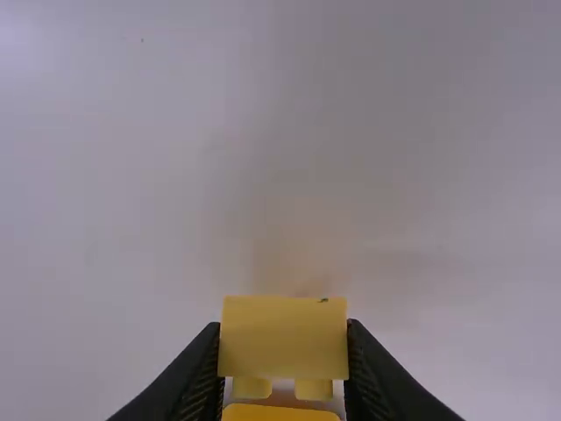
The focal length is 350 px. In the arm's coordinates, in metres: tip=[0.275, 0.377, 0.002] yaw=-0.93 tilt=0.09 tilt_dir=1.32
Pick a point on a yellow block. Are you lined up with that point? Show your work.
Yellow block: pixel (284, 339)
Where the gripper would land: (284, 340)
Offset right in the image ~ 0.001 m
Offset up in the image ~ 0.006 m
Image right, in the arm's axes = (cos(yaw), sin(yaw)) = (cos(-0.93), sin(-0.93)) = (0.598, -0.802)
Image up, in the arm's axes = (-sin(yaw), cos(yaw)) = (0.802, 0.598)
Move = offset right * image right + offset up * image up = 0.001 * (0.598, -0.802) + 0.006 * (0.802, 0.598) = (0.005, 0.003) m
New position = tip + move = (0.275, 0.377) + (0.005, 0.003) = (0.280, 0.380) m
Distance to move = sqrt(0.005**2 + 0.003**2) = 0.006 m
Lined up (within 0.02 m)? 0.006 < 0.02, so yes
